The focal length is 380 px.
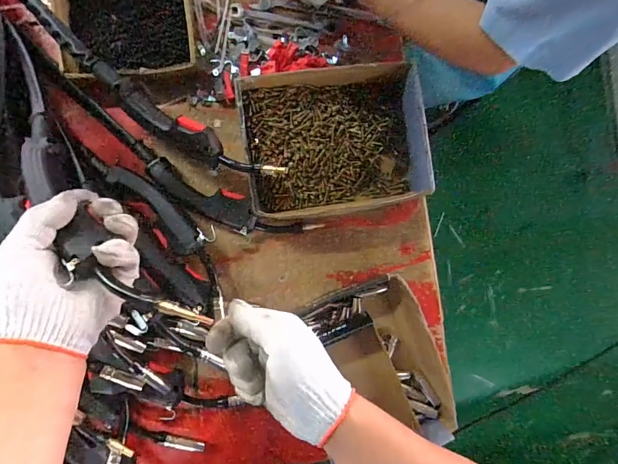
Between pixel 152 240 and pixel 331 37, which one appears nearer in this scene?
pixel 152 240

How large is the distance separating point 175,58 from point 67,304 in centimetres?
38.2

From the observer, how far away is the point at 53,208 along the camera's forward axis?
12.62 inches

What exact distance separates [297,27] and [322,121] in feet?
0.47

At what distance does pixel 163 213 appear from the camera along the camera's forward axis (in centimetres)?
50.9

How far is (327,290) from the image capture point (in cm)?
56.9

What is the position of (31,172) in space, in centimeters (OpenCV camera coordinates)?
(-26.5, -5.7, 36.0)

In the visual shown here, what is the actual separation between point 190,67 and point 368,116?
265 millimetres

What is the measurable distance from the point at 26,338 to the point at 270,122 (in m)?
0.38

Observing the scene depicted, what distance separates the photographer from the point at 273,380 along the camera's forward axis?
12.61 inches

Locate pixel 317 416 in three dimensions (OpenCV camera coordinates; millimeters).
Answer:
(7, 155, 316)

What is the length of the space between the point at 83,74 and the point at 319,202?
0.36 m

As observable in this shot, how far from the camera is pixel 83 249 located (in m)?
0.33

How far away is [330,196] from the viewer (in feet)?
1.82

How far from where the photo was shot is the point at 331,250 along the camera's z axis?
57.9 centimetres

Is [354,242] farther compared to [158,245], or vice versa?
[354,242]

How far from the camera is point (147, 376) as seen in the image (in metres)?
0.46

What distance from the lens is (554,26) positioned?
0.40 m

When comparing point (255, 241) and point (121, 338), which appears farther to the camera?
point (255, 241)

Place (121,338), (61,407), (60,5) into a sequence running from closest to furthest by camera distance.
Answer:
1. (61,407)
2. (121,338)
3. (60,5)

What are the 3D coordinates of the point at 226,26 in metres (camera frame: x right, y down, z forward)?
(-0.119, -0.297, 0.545)

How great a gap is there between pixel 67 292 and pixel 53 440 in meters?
0.11

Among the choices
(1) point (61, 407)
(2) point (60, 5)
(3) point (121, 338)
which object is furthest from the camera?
(2) point (60, 5)
